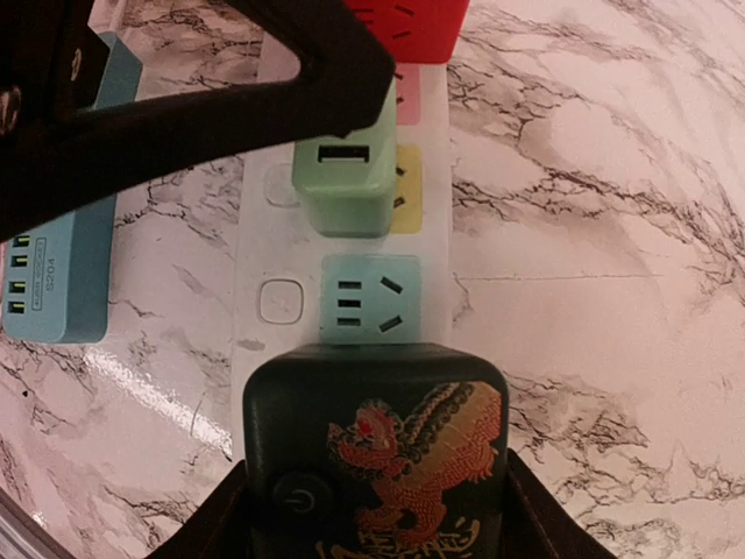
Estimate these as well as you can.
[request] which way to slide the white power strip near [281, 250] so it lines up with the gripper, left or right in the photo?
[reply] right
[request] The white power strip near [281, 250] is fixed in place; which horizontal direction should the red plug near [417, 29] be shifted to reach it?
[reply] left
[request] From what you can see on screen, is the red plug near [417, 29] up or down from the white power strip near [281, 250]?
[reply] up
